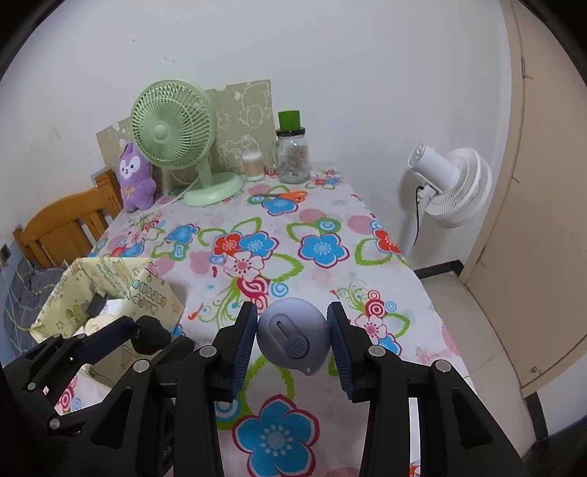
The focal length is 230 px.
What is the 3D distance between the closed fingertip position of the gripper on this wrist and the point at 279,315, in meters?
0.019

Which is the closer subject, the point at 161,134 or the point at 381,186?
the point at 161,134

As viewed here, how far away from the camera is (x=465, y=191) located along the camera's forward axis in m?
0.482

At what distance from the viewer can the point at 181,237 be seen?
0.427 metres

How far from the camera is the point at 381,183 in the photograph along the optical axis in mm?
743

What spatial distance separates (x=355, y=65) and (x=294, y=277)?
624 millimetres

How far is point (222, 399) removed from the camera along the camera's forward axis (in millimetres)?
65

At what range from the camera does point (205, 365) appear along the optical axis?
6.8cm

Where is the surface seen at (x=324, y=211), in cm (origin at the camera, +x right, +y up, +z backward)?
(6.7, 7.9, -44.7)

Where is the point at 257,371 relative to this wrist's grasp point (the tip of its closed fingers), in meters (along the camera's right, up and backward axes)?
(-0.038, -0.093, -0.089)

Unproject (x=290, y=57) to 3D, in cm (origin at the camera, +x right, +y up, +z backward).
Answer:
(-0.5, 53.1, -45.1)

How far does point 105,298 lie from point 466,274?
156.9 centimetres

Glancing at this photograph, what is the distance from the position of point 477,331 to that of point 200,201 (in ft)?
4.569

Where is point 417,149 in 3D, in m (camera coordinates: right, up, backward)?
(0.388, 0.315, -0.567)

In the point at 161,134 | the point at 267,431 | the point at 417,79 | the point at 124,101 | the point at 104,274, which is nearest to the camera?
the point at 267,431

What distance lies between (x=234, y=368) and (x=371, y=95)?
29.25 inches

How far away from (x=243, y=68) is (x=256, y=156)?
10.70 inches

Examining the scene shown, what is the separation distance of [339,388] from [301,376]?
0.138 ft

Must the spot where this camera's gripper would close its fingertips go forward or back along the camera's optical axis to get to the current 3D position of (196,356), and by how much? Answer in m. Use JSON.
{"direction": "back", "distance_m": 0.057}

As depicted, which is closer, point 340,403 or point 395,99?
point 340,403

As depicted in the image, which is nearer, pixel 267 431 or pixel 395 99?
pixel 267 431

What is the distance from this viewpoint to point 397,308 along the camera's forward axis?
0.261 meters

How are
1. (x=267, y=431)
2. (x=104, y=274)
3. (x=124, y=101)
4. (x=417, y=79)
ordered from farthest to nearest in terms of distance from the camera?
(x=417, y=79) → (x=124, y=101) → (x=104, y=274) → (x=267, y=431)

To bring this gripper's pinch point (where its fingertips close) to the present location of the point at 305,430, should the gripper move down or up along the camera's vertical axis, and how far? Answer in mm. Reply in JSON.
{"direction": "down", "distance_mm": 134}

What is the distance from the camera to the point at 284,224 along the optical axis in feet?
1.395

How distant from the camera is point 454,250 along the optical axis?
1.054 metres

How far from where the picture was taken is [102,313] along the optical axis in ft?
0.773
